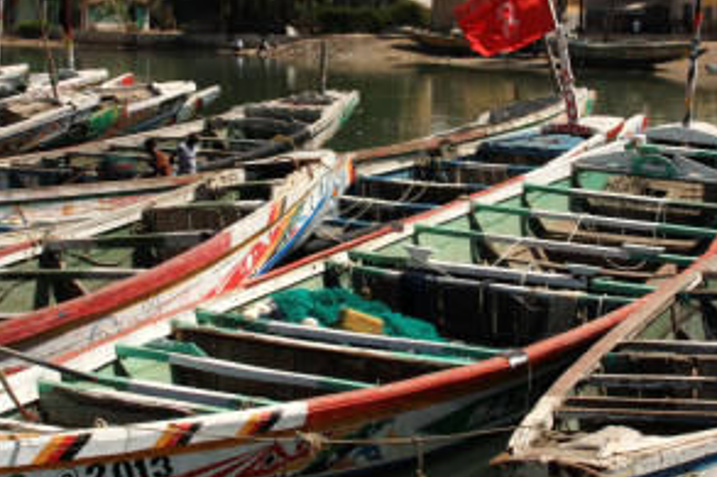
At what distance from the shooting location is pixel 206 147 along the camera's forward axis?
22139mm

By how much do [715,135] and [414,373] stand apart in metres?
9.64

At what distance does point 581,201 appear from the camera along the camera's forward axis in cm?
1570

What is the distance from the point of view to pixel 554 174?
51.8ft

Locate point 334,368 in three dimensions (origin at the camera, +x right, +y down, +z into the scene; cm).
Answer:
(-18, 97, 1004)

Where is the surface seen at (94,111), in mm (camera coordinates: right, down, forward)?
(-5215, -2513, 26300)

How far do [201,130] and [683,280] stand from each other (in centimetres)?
1292

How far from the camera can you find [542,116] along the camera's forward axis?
22.6 metres

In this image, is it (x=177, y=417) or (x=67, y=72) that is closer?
(x=177, y=417)

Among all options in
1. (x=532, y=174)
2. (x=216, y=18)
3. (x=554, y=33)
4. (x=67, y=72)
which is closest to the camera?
(x=532, y=174)

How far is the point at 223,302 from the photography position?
10.8 m

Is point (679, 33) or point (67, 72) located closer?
point (67, 72)

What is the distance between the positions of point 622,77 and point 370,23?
19.1 metres

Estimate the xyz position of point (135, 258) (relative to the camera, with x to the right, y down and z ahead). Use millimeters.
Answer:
(-2212, 193, 13280)

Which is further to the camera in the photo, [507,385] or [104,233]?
[104,233]

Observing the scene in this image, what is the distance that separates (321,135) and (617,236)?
9782 millimetres

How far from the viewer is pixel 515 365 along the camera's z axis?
31.9ft

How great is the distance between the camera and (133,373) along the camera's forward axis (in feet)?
32.1

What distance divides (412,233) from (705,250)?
2966mm

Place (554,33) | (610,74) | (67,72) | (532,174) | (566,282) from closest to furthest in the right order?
(566,282), (532,174), (554,33), (67,72), (610,74)

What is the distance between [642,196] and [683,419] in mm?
7119

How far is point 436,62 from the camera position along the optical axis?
58111 millimetres

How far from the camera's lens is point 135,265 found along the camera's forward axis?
13.1m
